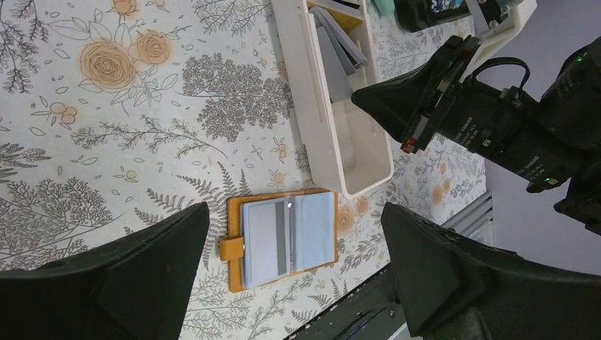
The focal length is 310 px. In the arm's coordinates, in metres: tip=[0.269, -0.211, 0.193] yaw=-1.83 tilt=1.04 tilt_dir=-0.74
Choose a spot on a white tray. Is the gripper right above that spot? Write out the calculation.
White tray: at (361, 151)
Spot straight below the gripper: (180, 191)
Gap right in the image ≈ 0.237 m
Gap up in the image ≈ 0.048 m
Image right, in the arm's axes = (cos(yaw), sin(yaw)) = (cos(-1.83), sin(-1.83)) = (-0.256, -0.967)
Image up, in the arm's axes = (-sin(yaw), cos(yaw)) = (0.967, -0.256)
Move = gap right × image right + gap up × image up = 0.237 × (-0.256, -0.967) + 0.048 × (0.967, -0.256) = (-0.014, -0.241) m
Goal = tip + move = (0.269, -0.211) + (-0.014, -0.241) = (0.255, -0.452) m
Distance to move = √((-0.014)² + (-0.241)²) = 0.241 m
Lined up (within 0.02 m)? 0.241 ≥ 0.02, so no
